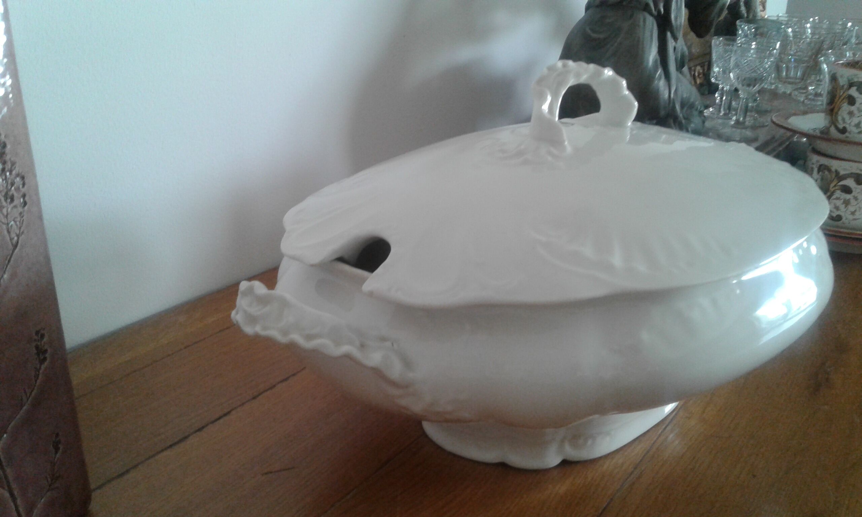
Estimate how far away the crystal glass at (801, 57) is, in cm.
119.5
